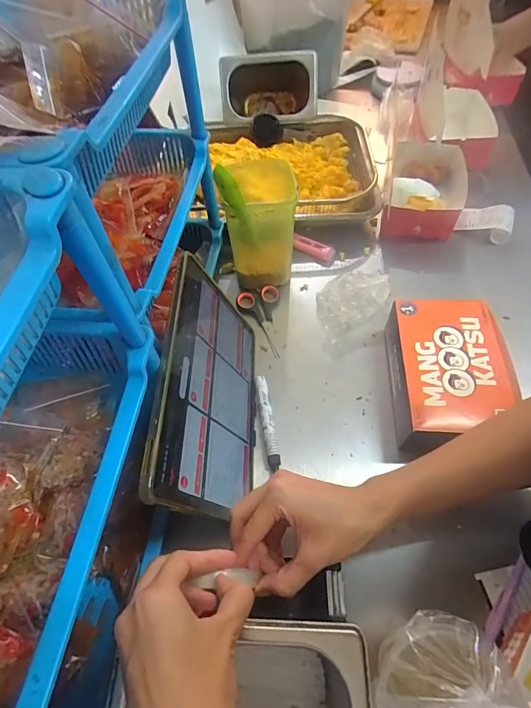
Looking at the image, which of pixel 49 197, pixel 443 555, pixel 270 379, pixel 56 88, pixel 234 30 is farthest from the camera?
pixel 234 30

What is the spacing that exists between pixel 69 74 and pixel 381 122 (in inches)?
26.52

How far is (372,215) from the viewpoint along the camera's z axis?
0.629 m

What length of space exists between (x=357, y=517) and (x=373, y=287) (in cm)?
31.5

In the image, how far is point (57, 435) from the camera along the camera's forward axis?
29.5 cm

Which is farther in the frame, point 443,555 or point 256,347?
point 256,347

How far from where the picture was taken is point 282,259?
1.842 feet

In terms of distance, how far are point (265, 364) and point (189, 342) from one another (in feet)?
0.514

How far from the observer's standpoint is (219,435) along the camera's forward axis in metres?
0.377

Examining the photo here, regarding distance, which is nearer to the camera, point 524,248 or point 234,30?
point 234,30

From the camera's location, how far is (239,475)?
0.437 metres

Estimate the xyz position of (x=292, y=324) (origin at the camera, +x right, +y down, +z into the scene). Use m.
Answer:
(0.039, -0.042, 0.534)

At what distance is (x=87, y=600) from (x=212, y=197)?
50.0cm

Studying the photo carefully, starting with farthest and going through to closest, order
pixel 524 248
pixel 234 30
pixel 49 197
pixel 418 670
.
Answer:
pixel 524 248 → pixel 234 30 → pixel 418 670 → pixel 49 197

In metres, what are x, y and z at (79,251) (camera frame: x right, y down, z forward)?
(-0.107, -0.059, 0.214)

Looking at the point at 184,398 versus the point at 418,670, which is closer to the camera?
the point at 418,670

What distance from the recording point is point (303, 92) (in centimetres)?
79.8

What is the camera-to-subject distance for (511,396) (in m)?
0.388

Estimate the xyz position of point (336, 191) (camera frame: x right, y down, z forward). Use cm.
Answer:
(12.0, -27.6, 63.3)

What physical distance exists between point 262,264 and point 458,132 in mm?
618

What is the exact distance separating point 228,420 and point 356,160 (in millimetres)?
559

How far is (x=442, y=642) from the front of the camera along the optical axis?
0.840 ft

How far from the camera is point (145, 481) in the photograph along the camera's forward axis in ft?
0.893
